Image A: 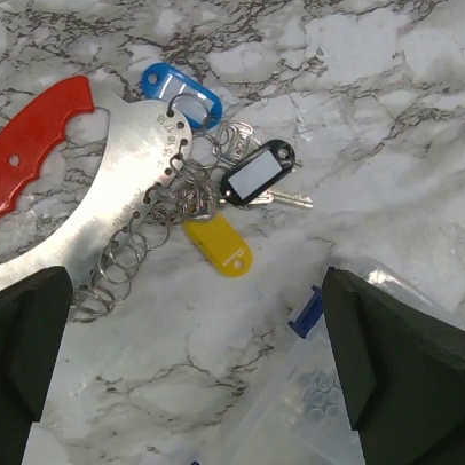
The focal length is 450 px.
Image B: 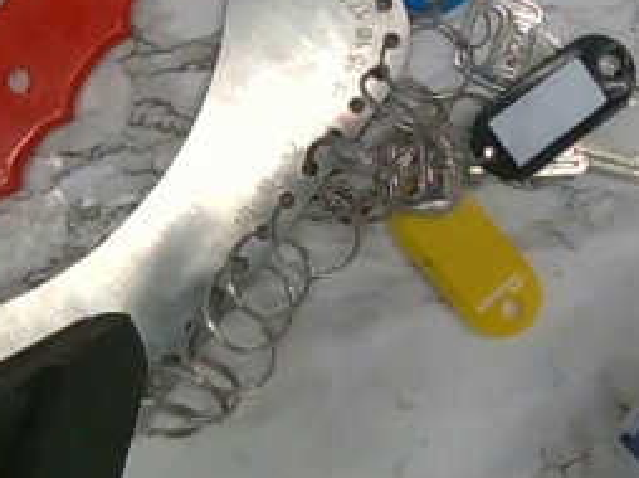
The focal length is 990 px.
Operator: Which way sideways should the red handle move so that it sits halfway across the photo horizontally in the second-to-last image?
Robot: Right.
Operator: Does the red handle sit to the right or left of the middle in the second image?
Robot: Left.
